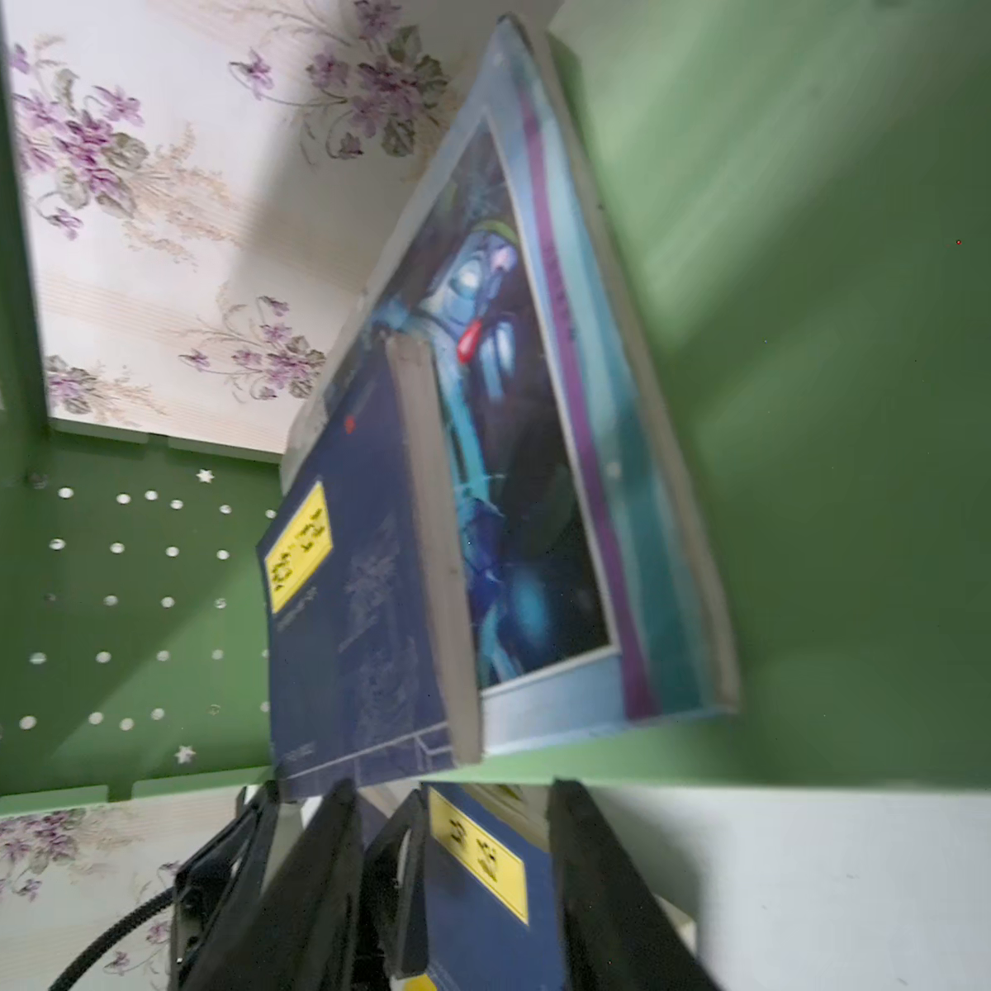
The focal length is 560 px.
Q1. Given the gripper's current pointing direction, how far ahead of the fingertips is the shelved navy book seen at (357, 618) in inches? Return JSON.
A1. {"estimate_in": 3.9}

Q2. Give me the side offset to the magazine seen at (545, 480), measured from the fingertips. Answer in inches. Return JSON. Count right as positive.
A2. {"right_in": 1.0}

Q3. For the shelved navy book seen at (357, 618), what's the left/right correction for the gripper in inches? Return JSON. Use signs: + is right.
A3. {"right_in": -1.2}

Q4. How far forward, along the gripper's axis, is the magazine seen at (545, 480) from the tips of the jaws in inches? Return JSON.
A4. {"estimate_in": 2.3}

